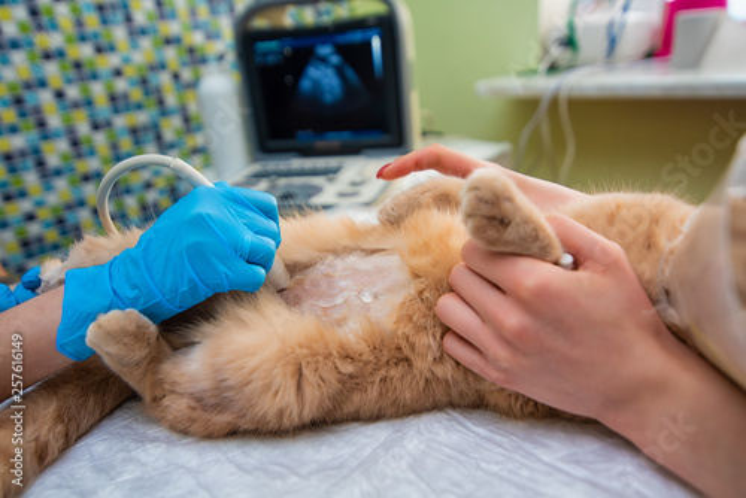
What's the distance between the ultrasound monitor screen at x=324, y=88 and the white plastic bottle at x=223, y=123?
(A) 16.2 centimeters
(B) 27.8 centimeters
A
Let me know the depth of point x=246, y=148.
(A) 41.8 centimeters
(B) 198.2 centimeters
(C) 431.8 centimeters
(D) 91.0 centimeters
D
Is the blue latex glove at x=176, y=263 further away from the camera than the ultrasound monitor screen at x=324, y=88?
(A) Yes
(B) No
B
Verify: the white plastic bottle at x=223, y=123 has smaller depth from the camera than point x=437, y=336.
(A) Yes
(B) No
B
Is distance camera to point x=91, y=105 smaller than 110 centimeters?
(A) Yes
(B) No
A
